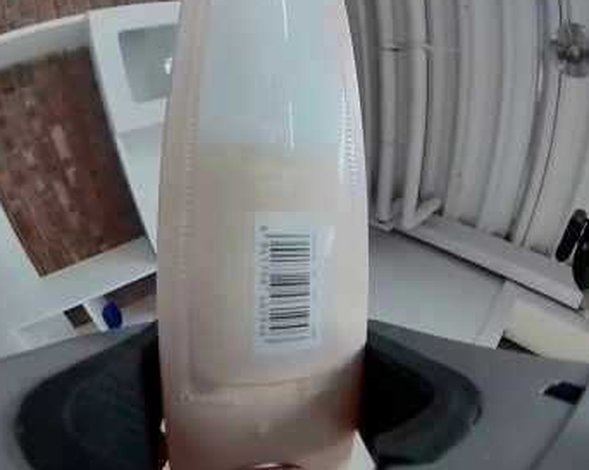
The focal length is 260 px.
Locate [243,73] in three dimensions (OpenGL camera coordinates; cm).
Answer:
(-1.3, 4.5, -6.2)

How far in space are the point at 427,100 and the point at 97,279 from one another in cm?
183.9

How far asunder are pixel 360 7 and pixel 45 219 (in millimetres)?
1743

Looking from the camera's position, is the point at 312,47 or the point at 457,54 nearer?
the point at 312,47

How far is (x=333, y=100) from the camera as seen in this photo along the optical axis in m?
0.07

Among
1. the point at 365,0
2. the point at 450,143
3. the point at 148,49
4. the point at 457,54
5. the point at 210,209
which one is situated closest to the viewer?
the point at 210,209

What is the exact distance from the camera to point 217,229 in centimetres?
6.0

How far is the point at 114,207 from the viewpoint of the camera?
2.735 ft

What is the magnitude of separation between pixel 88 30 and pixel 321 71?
67.1 cm

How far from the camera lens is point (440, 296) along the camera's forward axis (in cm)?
143.3

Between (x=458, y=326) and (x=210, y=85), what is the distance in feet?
5.20

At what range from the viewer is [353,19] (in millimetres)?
1195

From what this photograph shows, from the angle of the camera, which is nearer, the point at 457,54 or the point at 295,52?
the point at 295,52

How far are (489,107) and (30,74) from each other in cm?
211.2

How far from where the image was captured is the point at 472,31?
103.4 cm

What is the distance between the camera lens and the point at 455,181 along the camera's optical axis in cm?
157.0

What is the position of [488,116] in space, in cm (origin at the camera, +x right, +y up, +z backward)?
(114.1, 63.5, -125.3)

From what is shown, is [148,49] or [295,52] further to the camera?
[148,49]

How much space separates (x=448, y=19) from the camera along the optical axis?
3.586 ft

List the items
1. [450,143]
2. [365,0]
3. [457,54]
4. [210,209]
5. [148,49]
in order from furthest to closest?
[450,143] > [457,54] > [365,0] > [148,49] > [210,209]

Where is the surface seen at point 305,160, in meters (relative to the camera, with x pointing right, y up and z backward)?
(0.003, 0.020, -0.067)

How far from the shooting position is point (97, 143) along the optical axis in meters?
0.70

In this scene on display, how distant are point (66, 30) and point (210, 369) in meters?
0.76
